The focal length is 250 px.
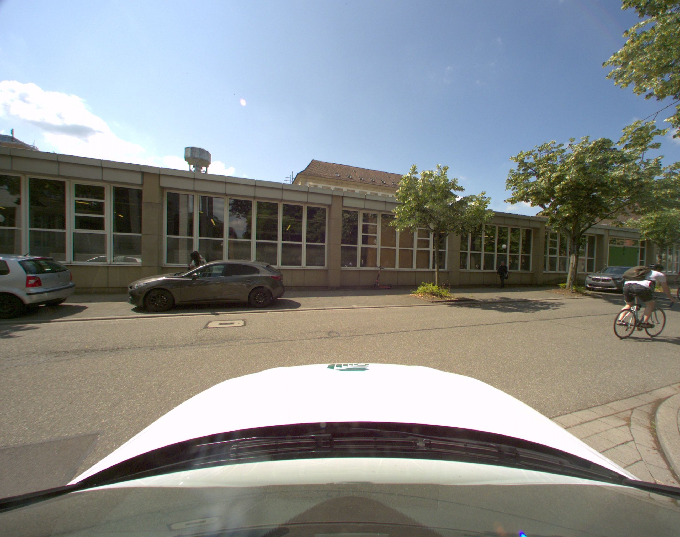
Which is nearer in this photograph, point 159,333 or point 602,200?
point 159,333

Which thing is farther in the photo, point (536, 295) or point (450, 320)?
point (536, 295)

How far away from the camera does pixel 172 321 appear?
6226 millimetres

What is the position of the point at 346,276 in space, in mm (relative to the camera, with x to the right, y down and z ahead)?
(118, 500, 13248)

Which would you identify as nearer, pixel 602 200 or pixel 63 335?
pixel 63 335

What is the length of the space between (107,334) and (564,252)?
85.1 ft

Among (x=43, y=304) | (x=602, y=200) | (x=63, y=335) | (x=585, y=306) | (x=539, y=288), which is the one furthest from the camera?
(x=539, y=288)

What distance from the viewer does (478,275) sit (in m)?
16.4

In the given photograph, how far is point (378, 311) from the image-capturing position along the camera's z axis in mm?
8290

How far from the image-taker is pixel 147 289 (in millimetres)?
6915

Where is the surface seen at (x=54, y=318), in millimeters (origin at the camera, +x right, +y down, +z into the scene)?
(-7007, 1236, 6143)

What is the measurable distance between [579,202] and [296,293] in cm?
1478

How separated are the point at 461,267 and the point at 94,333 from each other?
18210 millimetres

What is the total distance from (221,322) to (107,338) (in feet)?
6.90

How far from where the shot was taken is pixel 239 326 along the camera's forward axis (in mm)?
5821

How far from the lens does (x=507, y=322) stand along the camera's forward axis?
7.01 m

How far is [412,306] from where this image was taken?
30.7ft

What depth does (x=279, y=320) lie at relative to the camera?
6625 millimetres

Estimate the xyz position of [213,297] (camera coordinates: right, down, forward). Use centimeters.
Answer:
(-388, 90, 754)

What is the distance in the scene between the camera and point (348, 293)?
1172 cm

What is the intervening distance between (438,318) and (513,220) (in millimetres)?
13532

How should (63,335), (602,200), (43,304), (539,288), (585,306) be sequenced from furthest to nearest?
(539,288) → (602,200) → (585,306) → (43,304) → (63,335)

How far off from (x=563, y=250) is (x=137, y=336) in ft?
87.0
